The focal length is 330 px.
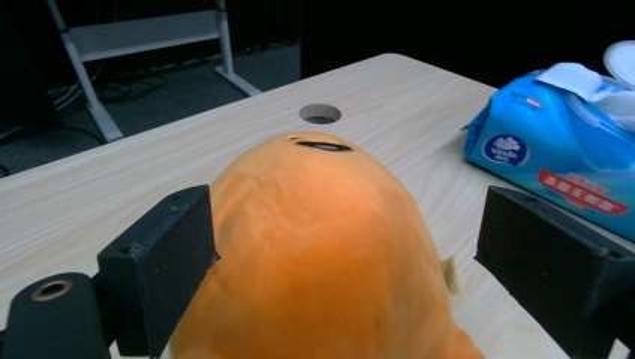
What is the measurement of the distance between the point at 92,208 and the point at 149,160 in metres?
0.065

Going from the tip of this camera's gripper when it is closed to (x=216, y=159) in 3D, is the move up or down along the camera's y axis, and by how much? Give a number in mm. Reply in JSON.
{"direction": "up", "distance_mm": 27}

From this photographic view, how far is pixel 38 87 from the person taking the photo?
47.47 inches

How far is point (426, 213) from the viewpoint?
0.263 metres

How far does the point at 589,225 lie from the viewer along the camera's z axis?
10.16 inches

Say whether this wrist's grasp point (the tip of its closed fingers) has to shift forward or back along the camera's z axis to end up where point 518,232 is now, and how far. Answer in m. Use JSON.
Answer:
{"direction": "back", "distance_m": 0.030}

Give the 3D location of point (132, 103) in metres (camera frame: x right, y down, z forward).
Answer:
(-0.990, -0.406, 1.730)

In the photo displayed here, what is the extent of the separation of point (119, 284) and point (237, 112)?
0.330 m

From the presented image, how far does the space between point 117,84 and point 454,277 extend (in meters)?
2.189

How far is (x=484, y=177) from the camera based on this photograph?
302mm

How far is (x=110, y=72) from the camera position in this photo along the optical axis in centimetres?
187.0

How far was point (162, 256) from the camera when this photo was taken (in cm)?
6.8

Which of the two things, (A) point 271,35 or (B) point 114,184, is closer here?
(B) point 114,184

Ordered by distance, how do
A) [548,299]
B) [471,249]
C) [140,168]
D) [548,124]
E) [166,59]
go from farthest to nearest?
[166,59] → [140,168] → [548,124] → [471,249] → [548,299]

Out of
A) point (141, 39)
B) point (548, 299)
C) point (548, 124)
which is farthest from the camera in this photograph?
point (141, 39)

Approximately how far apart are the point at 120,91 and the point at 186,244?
2.112 metres

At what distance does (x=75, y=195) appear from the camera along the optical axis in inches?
10.31

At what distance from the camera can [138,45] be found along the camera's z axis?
1.605m

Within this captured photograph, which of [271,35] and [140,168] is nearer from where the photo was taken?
[140,168]

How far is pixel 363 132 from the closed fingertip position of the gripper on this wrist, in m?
0.249

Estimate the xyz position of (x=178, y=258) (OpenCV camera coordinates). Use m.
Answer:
(-0.032, 0.018, 0.075)

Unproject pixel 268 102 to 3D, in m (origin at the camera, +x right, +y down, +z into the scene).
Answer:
(-0.059, -0.094, 0.394)

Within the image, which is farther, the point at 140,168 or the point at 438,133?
the point at 438,133

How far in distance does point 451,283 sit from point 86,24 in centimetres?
192.9

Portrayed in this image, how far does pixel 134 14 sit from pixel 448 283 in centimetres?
191.1

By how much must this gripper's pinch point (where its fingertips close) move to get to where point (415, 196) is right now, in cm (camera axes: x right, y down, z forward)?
(7.4, 0.7, 16.4)

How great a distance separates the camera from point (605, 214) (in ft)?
0.813
